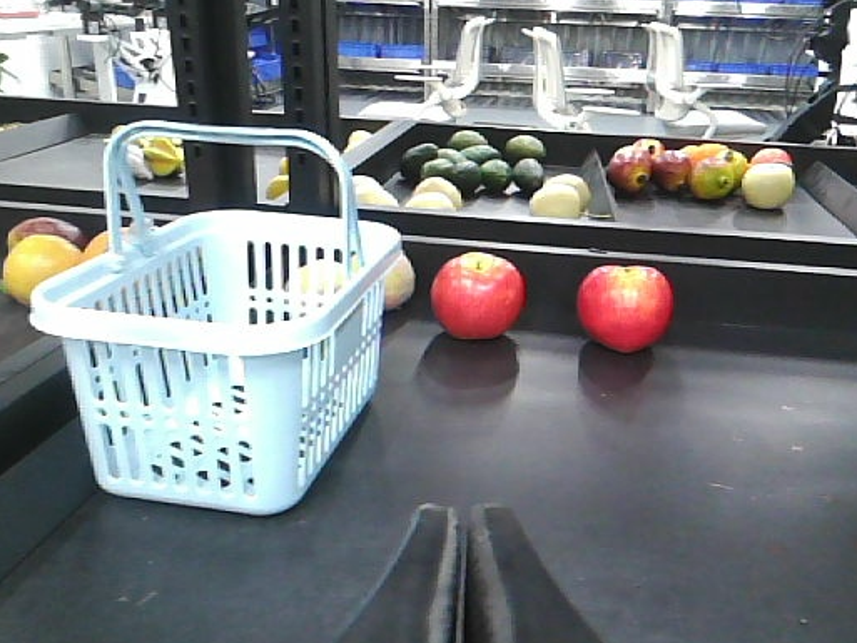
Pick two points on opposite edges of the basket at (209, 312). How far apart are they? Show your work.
Physical size ≈ 26.1 cm
Edges: (175, 501), (242, 130)
Size in pixels = √((242 - 175)² + (501 - 130)²) = 377 px
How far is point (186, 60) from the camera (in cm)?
97.4
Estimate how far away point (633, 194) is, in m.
1.517
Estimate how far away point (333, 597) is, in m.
0.510
